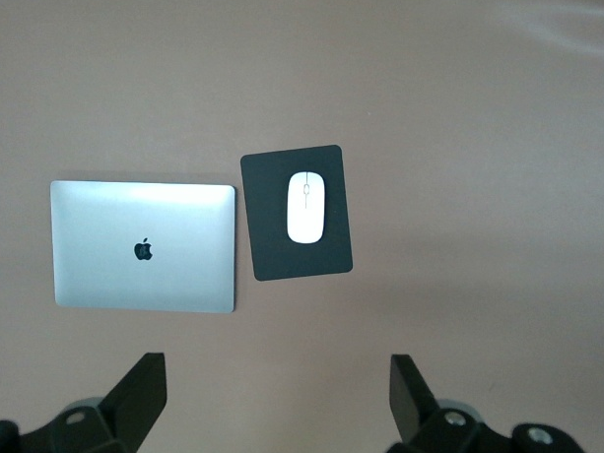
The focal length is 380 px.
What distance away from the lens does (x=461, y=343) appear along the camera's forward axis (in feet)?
2.105

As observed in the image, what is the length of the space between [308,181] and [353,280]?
179 mm

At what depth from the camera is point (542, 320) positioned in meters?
0.636

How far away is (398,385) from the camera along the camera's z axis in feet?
0.462

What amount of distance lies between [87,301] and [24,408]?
231 mm

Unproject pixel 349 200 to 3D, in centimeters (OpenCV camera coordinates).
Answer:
(7.7, -4.2, 62.3)

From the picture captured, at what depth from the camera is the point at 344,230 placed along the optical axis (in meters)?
0.627

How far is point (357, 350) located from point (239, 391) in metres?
0.215

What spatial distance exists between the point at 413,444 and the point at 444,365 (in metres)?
0.617

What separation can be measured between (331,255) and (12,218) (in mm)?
538

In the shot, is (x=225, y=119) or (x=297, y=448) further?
(x=297, y=448)

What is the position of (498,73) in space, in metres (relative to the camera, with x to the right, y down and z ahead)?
(0.310, -0.242, 0.600)

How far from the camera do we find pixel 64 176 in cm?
62.6

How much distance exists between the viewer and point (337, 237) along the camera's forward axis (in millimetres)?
628

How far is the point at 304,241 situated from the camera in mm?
617

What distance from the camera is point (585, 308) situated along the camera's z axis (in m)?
0.633

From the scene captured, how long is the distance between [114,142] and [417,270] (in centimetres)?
53.9

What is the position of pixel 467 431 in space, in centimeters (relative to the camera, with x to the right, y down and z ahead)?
(4.4, 5.5, 10.0)

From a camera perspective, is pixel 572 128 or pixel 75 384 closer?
pixel 572 128

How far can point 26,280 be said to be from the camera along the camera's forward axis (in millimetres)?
643

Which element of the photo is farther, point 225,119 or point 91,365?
point 91,365
